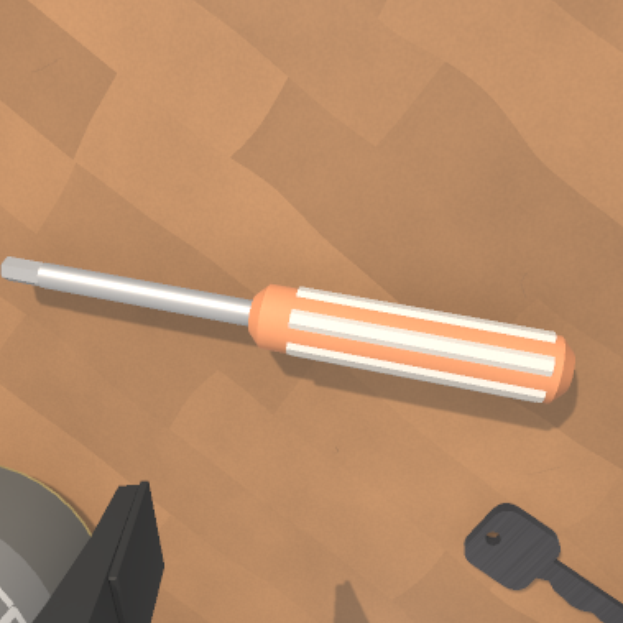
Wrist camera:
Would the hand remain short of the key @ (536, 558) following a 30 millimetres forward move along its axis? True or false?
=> True
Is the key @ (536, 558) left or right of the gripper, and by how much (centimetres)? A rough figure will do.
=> 4 right
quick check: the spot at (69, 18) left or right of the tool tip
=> left
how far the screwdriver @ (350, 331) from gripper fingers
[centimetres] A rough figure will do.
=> 5
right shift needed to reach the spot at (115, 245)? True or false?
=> False
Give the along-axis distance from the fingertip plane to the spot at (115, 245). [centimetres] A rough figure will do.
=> 8
